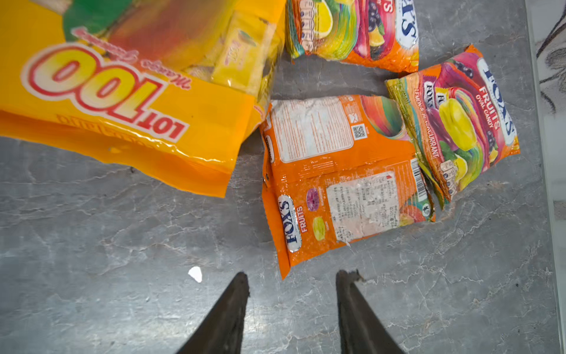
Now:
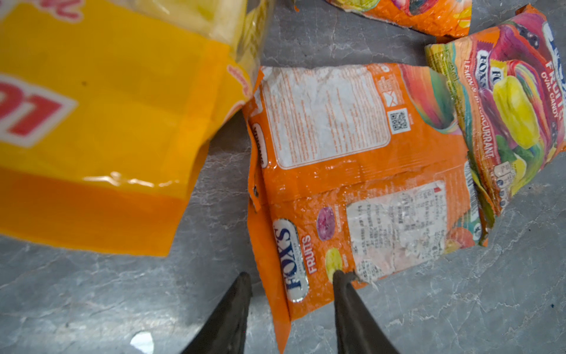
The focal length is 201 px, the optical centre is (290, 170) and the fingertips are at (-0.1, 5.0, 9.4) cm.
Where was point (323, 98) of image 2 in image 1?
[309, 118]
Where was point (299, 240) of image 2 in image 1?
[295, 209]
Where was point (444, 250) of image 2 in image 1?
[400, 222]
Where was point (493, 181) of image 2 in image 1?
[441, 175]
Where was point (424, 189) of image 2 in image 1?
[379, 176]
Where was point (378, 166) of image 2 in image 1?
[345, 161]
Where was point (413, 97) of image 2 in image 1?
[368, 116]
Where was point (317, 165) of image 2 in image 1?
[305, 160]
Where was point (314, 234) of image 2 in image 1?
[305, 206]
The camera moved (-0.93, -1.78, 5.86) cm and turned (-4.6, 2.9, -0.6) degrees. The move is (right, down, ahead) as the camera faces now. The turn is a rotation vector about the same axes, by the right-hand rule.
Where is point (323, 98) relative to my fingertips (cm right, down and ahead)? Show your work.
Same point in image 1: (309, 118)
Lens distortion: small
With the camera's turn undone = (309, 118) rotated by (4.6, -2.9, 0.6) degrees = (300, 101)
Shift in x = 300 - 323 = -23 px
Pixels from centre = 300 - 290 = 10 px
Depth = (focal length × move right - pixels from centre × move ahead) / shift = (201 × (-0.93) - 10 × 5.86) / (-23) = (-186.93 - 58.6) / (-23) = -245.53 / (-23) = 10.7 cm
Right of the camera ≈ 1.7 cm
Down from the camera ≈ -3.6 cm
Offset = (right, down, depth) - fingertips = (1.7, -3.6, 10.7) - (-0.1, 5.0, 9.4) = (1.8, -8.6, 1.3) cm
Would the fingertips close on that exact spot? no
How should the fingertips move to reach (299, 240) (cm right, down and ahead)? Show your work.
Same point in image 1: (295, 209)
Lens distortion: small
With the camera's turn undone = (295, 209) rotated by (4.6, -2.9, 0.6) degrees = (285, 192)
Shift in y = 192 - 240 = -48 px
Pixels from centre = 192 - 170 = 22 px
Depth = (focal length × move down - pixels from centre × move ahead) / shift = (201 × (-1.78) - 22 × 5.86) / (-48) = (-357.78 - 128.92) / (-48) = -486.7 / (-48) = 10.1 cm
Right of the camera ≈ 0.5 cm
Down from the camera ≈ 3.3 cm
Offset = (right, down, depth) - fingertips = (0.5, 3.3, 10.1) - (-0.1, 5.0, 9.4) = (0.6, -1.7, 0.7) cm
Would the fingertips close on that exact spot? maybe
